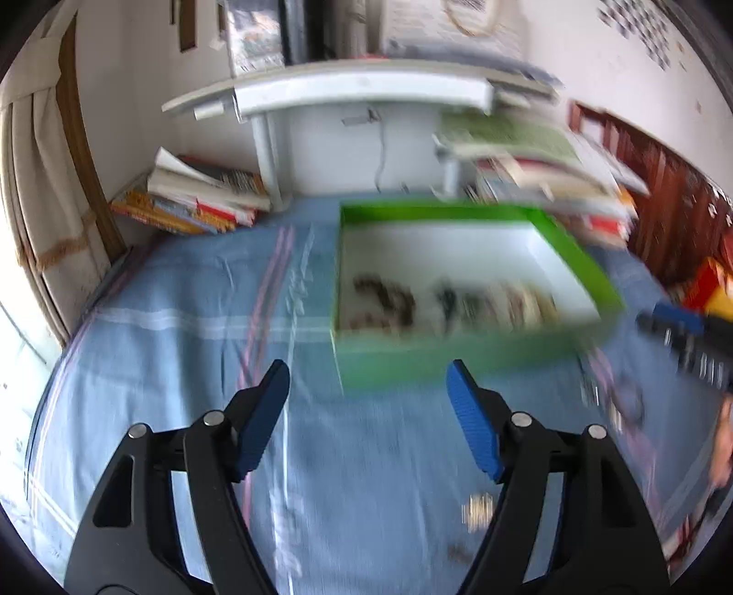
Query: Order the blue bedspread seen at (193, 293) and the green box seen at (591, 270) by distance to the camera: which is closest? Tell me briefly.
Result: Closer: the green box
Query: Order the spot at pixel (317, 307) and the spot at pixel (312, 256) by distance to the camera: which is closest? Tell me briefly.
Result: Closer: the spot at pixel (317, 307)
Query: Order the spot at pixel (456, 322) and the spot at pixel (428, 157) by distance to the camera: which is closest? Tell me briefly.
Result: Closer: the spot at pixel (456, 322)
Query: Order the spot at pixel (442, 348) and the spot at pixel (378, 224) by distance to the camera: which is closest? Tell me briefly.
Result: Closer: the spot at pixel (442, 348)
Query: What depth would a depth sensor at the camera report for the spot at pixel (187, 208)? Round it. Answer in a sentence.
Result: It's about 39 cm away.
Query: If you measured straight from the blue bedspread seen at (193, 293) to the spot at pixel (317, 307) with a ruler, what would you get? Round it. Tell me briefly.
Result: approx 18 cm
Query: Tell me the distance between the spot at pixel (428, 157) and the green box seen at (591, 270). Round it. Answer in a sentence.
Result: They're about 41 cm apart.
